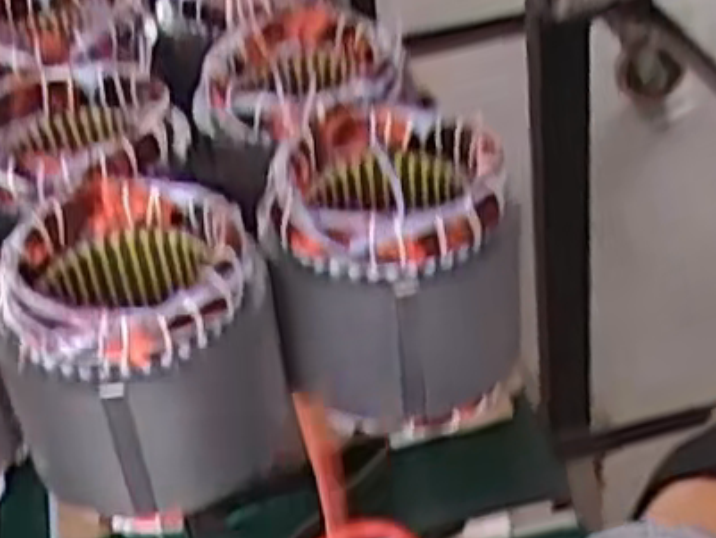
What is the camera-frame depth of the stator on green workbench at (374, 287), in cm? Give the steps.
Opposite edges: (384, 102), (384, 435)
True size parallel to the image plane ~ 20.9 cm
Size in pixels = 435 - 102 = 333 px
Focal length ~ 1210 px
Depth = focal length * true size / size in pixels = 1210 * 20.9 / 333 = 75.9 cm
